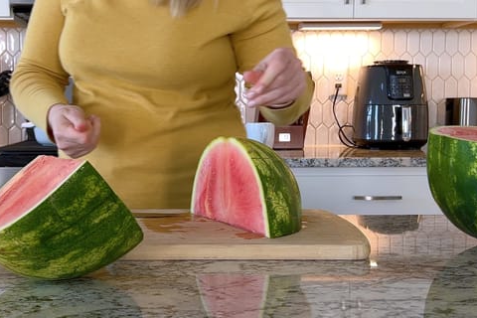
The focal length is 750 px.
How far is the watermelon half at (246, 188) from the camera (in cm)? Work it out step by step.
Edges: (191, 196), (301, 196)
Physical size ≈ 14.5 cm
Apparent size = 301 − 191 = 110 px
Distance = focal length × physical size ÷ apparent size = 750 × 14.5 ÷ 110 = 98.9 cm
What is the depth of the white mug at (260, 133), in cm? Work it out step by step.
Edges: (246, 135), (274, 135)
Physical size ≈ 9.8 cm
Apparent size = 274 − 246 = 28 px
Distance = focal length × physical size ÷ apparent size = 750 × 9.8 ÷ 28 = 262.5 cm
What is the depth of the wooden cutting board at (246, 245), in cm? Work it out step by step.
Edges: (143, 234), (364, 234)
Physical size ≈ 26.0 cm
Apparent size = 364 − 143 = 221 px
Distance = focal length × physical size ÷ apparent size = 750 × 26.0 ÷ 221 = 88.2 cm
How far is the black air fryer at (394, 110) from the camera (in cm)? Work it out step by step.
Edges: (389, 59), (389, 148)
Physical size ≈ 33.1 cm
Apparent size = 148 − 59 = 89 px
Distance = focal length × physical size ÷ apparent size = 750 × 33.1 ÷ 89 = 278.9 cm
